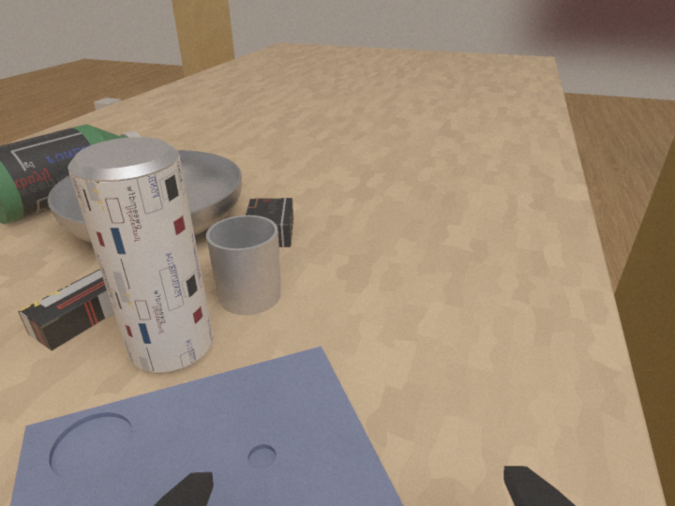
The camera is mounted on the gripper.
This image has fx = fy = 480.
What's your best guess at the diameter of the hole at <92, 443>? 3.9 cm
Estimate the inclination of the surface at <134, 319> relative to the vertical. 0 degrees
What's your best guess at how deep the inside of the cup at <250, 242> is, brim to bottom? 5.2 cm
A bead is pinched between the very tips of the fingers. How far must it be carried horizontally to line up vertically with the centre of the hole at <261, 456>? 6.2 cm
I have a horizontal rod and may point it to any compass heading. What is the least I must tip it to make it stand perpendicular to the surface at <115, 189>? 0 degrees
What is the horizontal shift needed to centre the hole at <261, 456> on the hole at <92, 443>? 8.8 cm
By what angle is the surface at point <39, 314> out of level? 0 degrees
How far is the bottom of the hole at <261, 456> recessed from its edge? 0.3 cm
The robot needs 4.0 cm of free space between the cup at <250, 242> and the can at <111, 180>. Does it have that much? no
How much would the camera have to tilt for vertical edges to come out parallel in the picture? 32 degrees
